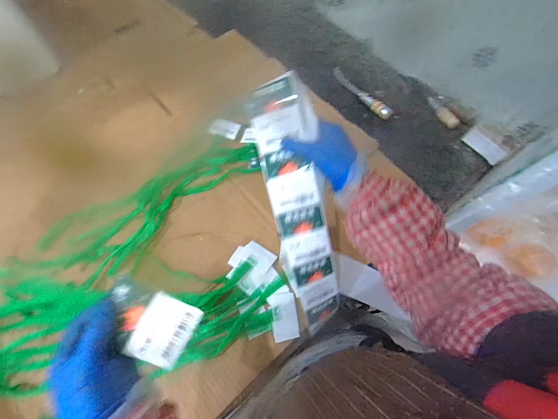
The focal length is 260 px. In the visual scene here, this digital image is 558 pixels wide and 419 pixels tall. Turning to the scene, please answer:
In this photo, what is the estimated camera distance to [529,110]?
505 mm

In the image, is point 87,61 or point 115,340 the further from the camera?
point 87,61

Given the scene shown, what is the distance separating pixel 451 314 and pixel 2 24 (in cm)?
91.3

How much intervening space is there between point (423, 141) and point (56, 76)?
87.3cm

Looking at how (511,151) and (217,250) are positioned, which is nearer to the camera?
(217,250)

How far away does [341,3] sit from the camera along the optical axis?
28.93 inches

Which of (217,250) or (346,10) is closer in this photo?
(217,250)

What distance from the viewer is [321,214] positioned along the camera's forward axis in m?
0.352

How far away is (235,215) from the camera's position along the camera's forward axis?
0.502 meters

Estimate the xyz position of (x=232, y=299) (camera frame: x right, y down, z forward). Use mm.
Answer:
(-77, 149, 431)

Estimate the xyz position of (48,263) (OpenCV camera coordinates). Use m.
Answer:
(-0.396, 0.092, 0.447)

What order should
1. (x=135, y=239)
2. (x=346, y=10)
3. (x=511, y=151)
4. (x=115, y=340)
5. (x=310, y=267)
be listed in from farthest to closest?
(x=346, y=10) → (x=511, y=151) → (x=135, y=239) → (x=310, y=267) → (x=115, y=340)

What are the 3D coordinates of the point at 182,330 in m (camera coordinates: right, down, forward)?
(-0.088, 0.110, 0.238)

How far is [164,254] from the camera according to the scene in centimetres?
46.0

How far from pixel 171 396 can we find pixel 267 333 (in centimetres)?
16.1

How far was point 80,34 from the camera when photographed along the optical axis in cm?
71.4

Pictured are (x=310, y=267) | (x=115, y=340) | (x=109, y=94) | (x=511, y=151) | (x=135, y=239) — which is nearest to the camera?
(x=115, y=340)

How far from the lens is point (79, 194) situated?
515 millimetres

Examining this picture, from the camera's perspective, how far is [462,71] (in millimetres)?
654

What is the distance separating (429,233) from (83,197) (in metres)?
0.599

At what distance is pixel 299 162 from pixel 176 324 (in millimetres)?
226

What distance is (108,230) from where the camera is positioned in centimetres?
48.0

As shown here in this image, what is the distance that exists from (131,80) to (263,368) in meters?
0.699
